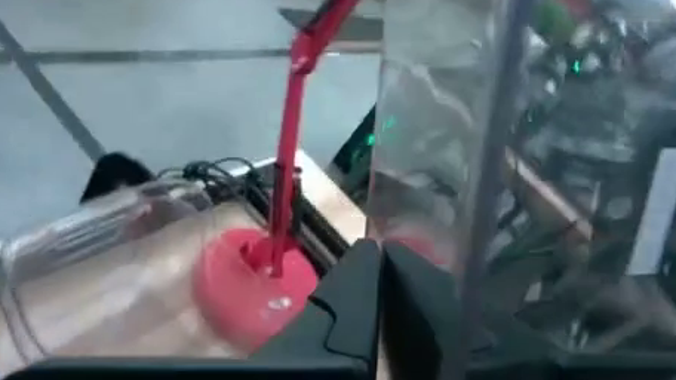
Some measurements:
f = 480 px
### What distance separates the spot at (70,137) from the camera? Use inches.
67.9 in.

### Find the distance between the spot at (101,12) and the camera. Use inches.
94.7 in.

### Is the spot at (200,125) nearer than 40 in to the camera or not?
No.

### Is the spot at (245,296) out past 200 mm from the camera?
Yes.

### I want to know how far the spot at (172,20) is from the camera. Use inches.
108.7 in.

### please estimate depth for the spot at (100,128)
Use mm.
1833 mm.

